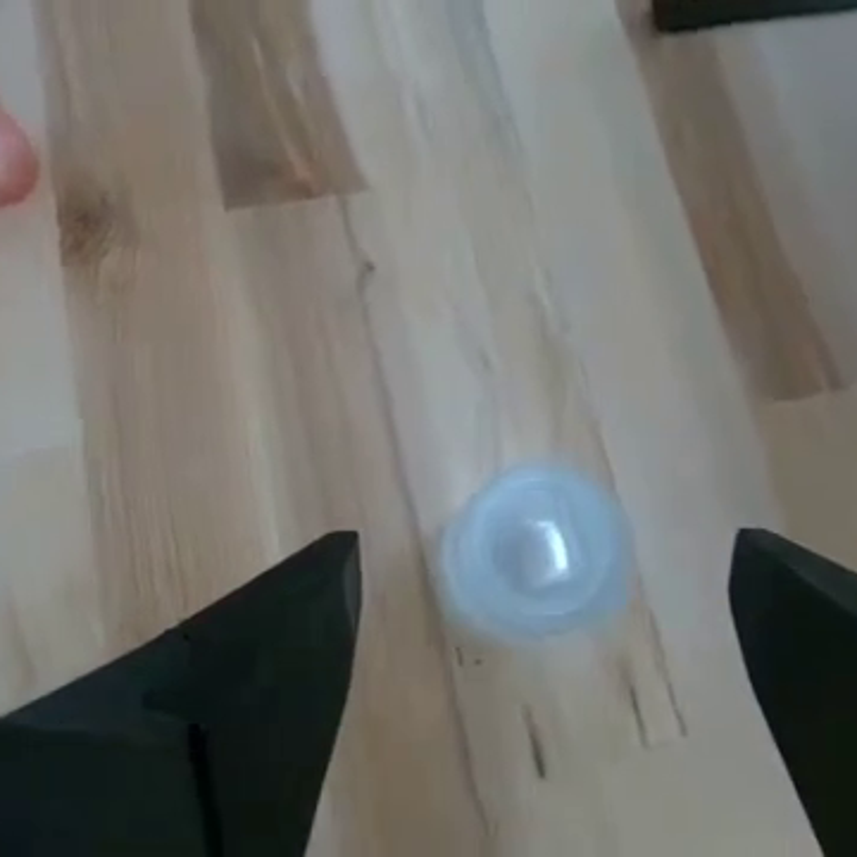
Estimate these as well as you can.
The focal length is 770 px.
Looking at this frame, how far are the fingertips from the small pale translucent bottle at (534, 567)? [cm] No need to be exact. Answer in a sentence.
Distance from the claw tips to the small pale translucent bottle at (534, 567) is estimated at 9 cm.

